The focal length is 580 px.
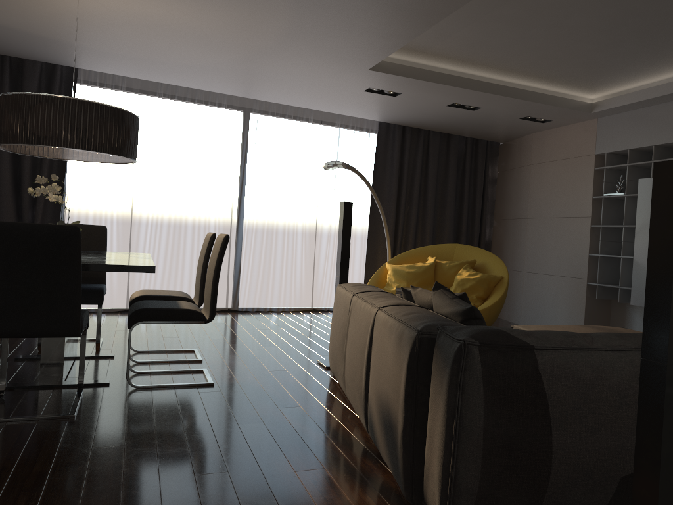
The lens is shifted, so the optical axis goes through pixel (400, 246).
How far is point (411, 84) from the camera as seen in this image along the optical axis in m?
5.55

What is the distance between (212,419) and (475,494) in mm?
1670

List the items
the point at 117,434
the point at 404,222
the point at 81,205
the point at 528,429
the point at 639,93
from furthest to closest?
the point at 404,222 > the point at 81,205 > the point at 639,93 > the point at 117,434 > the point at 528,429

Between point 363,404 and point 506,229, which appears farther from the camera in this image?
point 506,229

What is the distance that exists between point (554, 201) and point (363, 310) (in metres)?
4.54

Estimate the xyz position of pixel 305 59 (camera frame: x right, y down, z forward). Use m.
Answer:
(-0.81, -1.61, 4.98)

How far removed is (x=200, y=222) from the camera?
6.83m

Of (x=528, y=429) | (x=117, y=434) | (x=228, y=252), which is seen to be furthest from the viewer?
(x=228, y=252)

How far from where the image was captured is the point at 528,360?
193cm

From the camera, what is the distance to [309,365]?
4.42 meters

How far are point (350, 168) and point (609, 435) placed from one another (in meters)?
4.58

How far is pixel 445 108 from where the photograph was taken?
646 cm

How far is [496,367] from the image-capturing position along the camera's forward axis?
6.21ft

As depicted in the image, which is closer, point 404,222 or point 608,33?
point 608,33

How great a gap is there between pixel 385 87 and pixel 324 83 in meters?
0.60

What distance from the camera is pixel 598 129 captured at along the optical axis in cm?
643

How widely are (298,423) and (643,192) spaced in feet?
14.2

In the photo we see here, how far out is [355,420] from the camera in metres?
3.15

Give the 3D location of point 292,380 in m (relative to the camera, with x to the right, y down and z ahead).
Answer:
(-0.74, 0.91, 3.93)

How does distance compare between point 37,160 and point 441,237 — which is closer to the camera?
point 37,160

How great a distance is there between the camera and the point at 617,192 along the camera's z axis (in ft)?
20.4

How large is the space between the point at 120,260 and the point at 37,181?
0.65 metres

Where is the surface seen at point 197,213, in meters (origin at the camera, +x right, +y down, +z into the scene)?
(-2.38, -0.39, 6.78)
